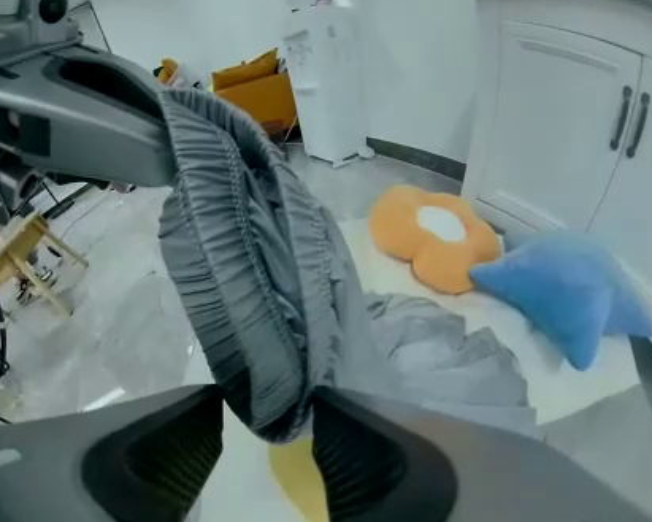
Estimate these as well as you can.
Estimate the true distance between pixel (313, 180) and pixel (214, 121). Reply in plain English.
They're about 1220mm apart.
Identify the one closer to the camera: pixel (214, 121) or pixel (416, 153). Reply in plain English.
Pixel (214, 121) is the nearer one.
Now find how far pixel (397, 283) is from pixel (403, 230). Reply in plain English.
I'd say 103mm.
